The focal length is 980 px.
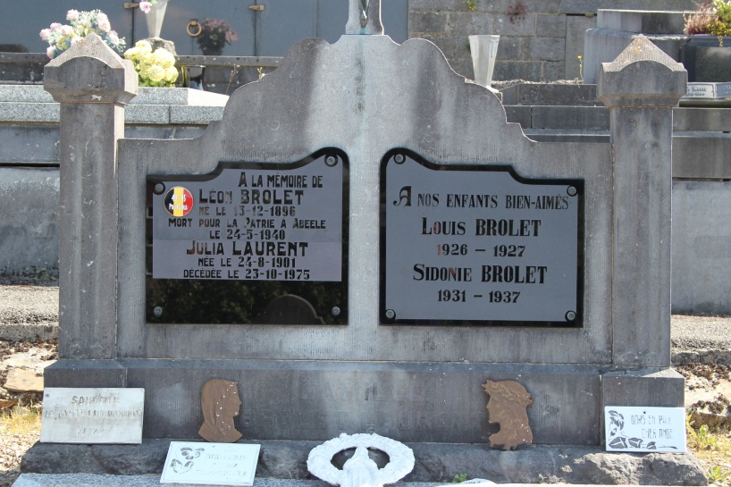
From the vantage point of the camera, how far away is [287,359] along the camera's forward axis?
515 centimetres

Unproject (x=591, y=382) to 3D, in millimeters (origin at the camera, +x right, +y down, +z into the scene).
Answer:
(1165, 719, 5045)

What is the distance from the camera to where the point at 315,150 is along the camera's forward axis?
5.14 meters

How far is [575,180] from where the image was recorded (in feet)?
16.8

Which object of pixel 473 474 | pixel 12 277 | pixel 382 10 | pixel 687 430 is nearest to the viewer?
pixel 473 474

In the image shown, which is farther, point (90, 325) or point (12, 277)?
point (12, 277)

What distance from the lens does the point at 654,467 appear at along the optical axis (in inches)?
190

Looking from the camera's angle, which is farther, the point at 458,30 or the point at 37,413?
the point at 458,30

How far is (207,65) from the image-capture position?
37.6 feet

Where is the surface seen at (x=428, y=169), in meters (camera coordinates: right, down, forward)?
(0.33, -0.39, 5.13)

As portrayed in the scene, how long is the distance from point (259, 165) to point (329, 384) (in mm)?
1201

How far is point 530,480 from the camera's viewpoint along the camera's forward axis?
486 centimetres

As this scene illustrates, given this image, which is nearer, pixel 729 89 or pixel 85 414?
pixel 85 414

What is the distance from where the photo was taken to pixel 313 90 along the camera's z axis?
202 inches

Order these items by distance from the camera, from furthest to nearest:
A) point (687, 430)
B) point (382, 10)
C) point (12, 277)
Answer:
point (382, 10)
point (12, 277)
point (687, 430)

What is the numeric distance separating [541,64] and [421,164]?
10741 millimetres

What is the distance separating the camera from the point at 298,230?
515 centimetres

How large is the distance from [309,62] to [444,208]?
1.04m

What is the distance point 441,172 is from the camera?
5125 millimetres

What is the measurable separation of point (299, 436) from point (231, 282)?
881 millimetres

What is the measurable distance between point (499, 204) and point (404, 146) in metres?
0.58

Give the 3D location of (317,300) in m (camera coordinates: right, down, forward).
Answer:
(-0.25, 0.30, 5.14)

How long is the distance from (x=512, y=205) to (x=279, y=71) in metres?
1.41
